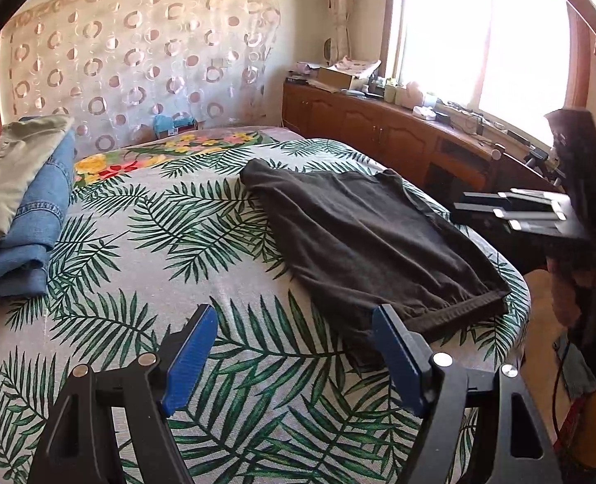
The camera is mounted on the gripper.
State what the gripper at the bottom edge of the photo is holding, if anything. Nothing; its jaws are open.
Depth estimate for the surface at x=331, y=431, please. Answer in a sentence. Its depth is about 116 millimeters.
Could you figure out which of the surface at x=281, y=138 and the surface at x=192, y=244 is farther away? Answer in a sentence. I'd go with the surface at x=281, y=138.
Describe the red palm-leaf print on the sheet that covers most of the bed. The palm-leaf print on that sheet is green, not red.
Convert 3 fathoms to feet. 18 feet
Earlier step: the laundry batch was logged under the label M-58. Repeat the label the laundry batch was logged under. M-58
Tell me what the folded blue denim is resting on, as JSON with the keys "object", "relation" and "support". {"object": "folded blue denim", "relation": "on", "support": "bed"}
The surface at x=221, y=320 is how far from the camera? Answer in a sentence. Its depth is about 167 millimeters.
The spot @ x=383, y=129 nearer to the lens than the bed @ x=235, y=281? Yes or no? no
